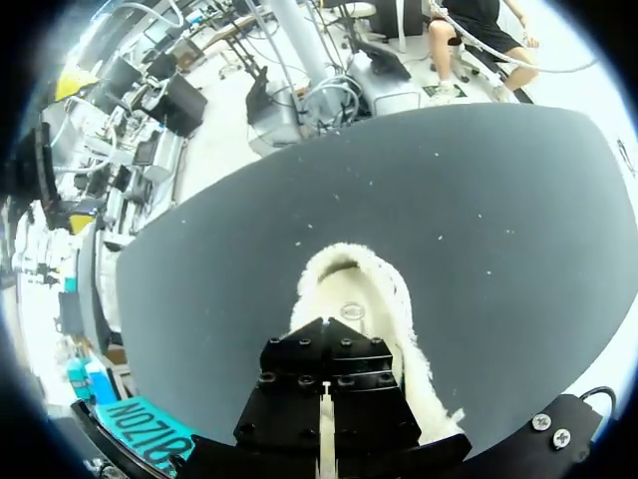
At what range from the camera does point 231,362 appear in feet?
0.620

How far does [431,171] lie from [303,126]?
86.8 cm

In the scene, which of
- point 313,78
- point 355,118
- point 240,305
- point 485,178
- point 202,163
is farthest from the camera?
point 202,163

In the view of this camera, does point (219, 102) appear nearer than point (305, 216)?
No

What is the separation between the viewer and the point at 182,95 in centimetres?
122.2

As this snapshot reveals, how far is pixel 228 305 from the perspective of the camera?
0.652 feet

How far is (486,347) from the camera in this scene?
122mm

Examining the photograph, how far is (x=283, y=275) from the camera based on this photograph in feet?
0.607

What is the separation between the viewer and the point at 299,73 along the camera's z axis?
92.6 centimetres

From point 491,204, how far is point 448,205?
0.151 feet

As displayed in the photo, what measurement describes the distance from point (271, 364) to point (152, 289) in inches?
12.49

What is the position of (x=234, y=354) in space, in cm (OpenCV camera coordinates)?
(-9.6, 11.7, 18.9)

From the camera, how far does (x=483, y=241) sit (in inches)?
5.45

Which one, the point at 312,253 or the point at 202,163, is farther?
the point at 202,163

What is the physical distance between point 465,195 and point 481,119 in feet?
0.351

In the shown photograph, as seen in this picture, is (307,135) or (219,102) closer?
(307,135)

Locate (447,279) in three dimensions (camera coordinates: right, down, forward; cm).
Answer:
(9.6, 2.7, 14.5)

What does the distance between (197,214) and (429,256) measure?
264 millimetres

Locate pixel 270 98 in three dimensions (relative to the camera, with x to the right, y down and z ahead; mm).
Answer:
(-260, -710, 815)

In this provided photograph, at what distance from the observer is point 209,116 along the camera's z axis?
149.7 cm

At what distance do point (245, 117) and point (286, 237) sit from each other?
158.8cm

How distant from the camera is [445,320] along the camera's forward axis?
0.140 m

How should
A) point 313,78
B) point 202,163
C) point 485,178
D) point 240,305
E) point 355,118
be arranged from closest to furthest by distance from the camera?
point 485,178, point 240,305, point 313,78, point 355,118, point 202,163
